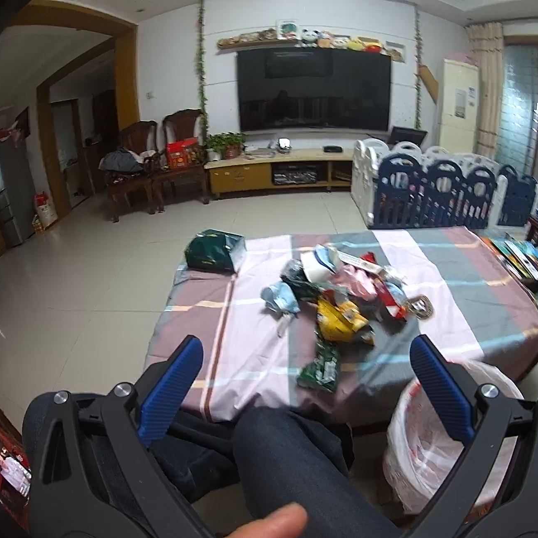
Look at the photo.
**Question:** In the wrist camera image, does the striped cloth seen at 461,265 need to be moved right or left to be at the dark green bag seen at 214,250?
**Answer:** Left

**Question:** relative to the camera, is the striped cloth seen at 461,265 farther or closer than the TV stand seen at 275,170?
**Answer:** Closer

**Question:** Moving the TV stand seen at 275,170 horizontally to reach the striped cloth seen at 461,265: right or left?
**Answer:** Right

**Question:** Is the width of the dark green bag seen at 214,250 shorter than 3.1 inches? True or false?
**Answer:** False

**Question:** To bring the blue-and-white playpen fence to the dark green bag seen at 214,250, is the motion to the right or to the left in the image?
**Answer:** Left

**Question:** To get the TV stand seen at 275,170 to the yellow packet, which way does it have to go in the frame: down or up?
**Answer:** Down

**Question:** Depth relative to the camera, the TV stand seen at 275,170 vs the yellow packet: closer or farther?
**Answer:** Farther

